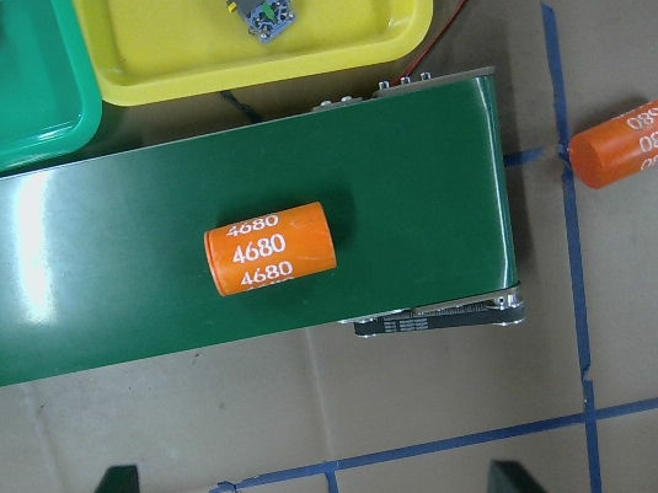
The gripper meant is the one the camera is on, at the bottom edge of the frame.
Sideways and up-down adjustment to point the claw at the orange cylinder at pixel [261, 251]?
0.7 inches to the left; 2.0 inches up.
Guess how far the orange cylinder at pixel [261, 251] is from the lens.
14.2 inches.
